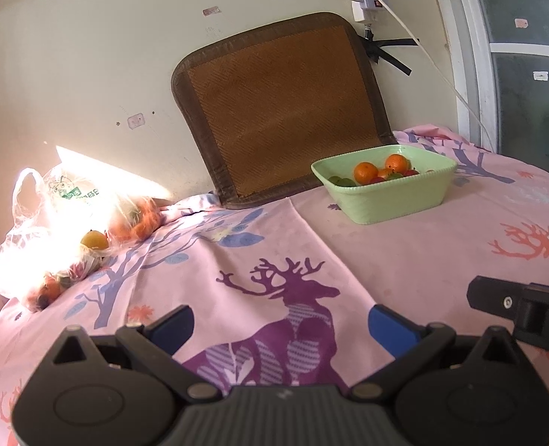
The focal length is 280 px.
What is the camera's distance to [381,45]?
0.49 m

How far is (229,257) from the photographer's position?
33.2 cm

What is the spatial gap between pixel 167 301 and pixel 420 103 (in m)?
0.66

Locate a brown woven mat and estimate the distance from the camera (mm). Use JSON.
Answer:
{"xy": [278, 109], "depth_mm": 507}

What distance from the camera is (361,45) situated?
47.7 cm

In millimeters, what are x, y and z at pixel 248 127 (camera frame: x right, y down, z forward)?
(-51, -184, 513)

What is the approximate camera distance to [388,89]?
1.768 feet

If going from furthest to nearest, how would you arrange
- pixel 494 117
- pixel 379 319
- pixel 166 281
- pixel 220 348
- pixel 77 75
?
pixel 494 117
pixel 77 75
pixel 166 281
pixel 220 348
pixel 379 319

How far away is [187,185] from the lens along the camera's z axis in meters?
0.55

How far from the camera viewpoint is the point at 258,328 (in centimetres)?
21.2

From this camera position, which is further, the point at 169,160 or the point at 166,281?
the point at 169,160

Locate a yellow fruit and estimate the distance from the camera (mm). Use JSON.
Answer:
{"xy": [94, 240], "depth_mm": 436}

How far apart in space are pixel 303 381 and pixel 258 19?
0.58m

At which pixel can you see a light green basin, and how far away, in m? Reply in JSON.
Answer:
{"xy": [386, 199], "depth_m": 0.292}

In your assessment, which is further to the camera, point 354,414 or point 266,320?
point 266,320

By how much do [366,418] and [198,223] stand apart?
1.531 ft

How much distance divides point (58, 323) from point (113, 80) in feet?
1.46

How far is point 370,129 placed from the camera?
544 millimetres

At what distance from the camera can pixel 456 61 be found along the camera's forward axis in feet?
1.66

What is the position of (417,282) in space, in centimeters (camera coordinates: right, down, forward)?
(12.4, 5.0, 21.4)

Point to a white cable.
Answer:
(396, 17)

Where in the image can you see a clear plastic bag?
(54, 225)
